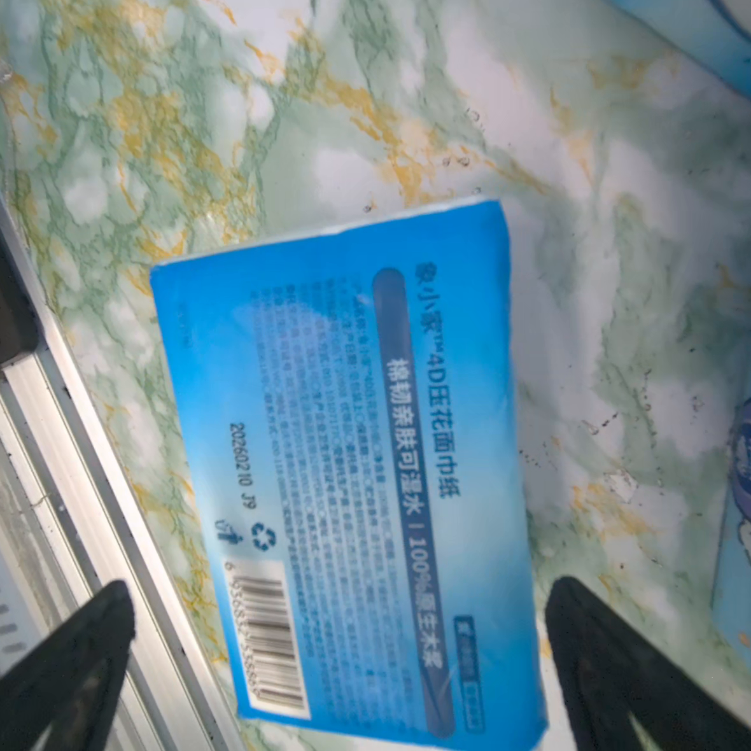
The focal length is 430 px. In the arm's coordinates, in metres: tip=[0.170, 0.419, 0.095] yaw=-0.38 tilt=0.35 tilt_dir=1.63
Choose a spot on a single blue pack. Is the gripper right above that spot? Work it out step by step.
Single blue pack: pixel (342, 451)
Going straight down, the gripper lands at: (346, 537)
Error right in the picture ≈ -0.001 m
Error up in the picture ≈ 0.024 m
Picture right, in the arm's axes = (cos(yaw), sin(yaw)) = (cos(-0.38), sin(-0.38)) = (0.929, -0.371)
Picture up, in the arm's axes = (-sin(yaw), cos(yaw)) = (0.371, 0.929)
Move = error right × picture right + error up × picture up = -0.001 × (0.929, -0.371) + 0.024 × (0.371, 0.929) = (0.008, 0.023) m
Goal = tip + move = (0.170, 0.419) + (0.008, 0.023) = (0.178, 0.442) m
Distance to move = √(0.008² + 0.023²) = 0.024 m
Lined up (within 0.02 m)? 0.024 ≥ 0.02, so no
